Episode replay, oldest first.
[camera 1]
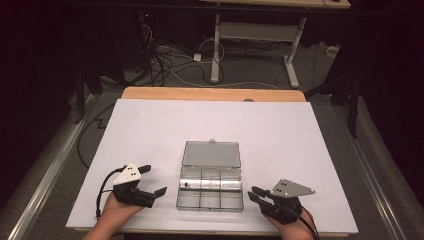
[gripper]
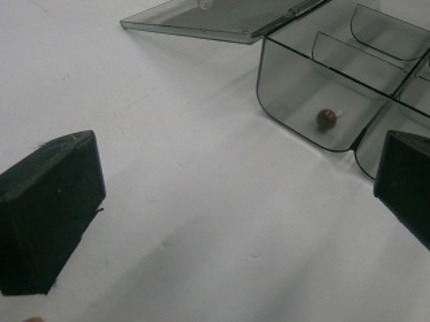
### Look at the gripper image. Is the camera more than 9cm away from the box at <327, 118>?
yes

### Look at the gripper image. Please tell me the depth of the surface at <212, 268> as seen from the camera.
11.3cm

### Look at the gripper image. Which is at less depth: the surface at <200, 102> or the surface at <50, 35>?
the surface at <200, 102>

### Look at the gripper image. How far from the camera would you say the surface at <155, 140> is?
15.2cm

